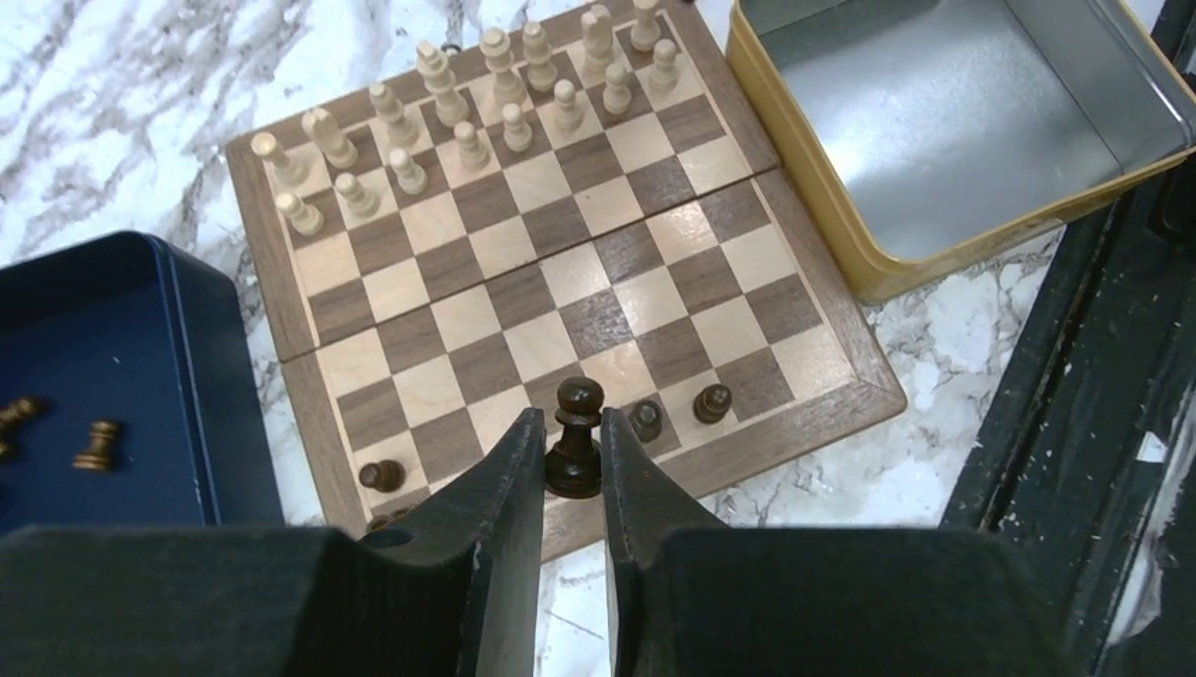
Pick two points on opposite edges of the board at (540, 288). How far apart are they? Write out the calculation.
Actual size ≈ 28.5 cm
Endpoints: (288, 384), (793, 193)
Size in pixels = √((793 − 288)² + (384 − 193)²) = 540 px
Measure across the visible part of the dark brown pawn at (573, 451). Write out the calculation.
Actual size ≈ 2.8 cm
Endpoints: (572, 497), (577, 377)
Size in pixels = √((577 − 572)² + (497 − 377)²) = 120 px
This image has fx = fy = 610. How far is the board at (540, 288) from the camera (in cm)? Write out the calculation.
Depth = focal length × actual size ÷ size in pixels = 610 × 28.5 ÷ 540 = 32.2 cm
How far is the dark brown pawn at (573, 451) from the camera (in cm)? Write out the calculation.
Depth = focal length × actual size ÷ size in pixels = 610 × 2.8 ÷ 120 = 14.2 cm
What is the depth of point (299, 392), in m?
0.31
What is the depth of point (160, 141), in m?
0.38
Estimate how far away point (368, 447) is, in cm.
30.6
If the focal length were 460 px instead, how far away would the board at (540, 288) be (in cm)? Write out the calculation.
Depth = focal length × actual size ÷ size in pixels = 460 × 28.5 ÷ 540 = 24.3 cm
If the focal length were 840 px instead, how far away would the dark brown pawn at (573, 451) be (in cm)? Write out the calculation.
Depth = focal length × actual size ÷ size in pixels = 840 × 2.8 ÷ 120 = 19.6 cm
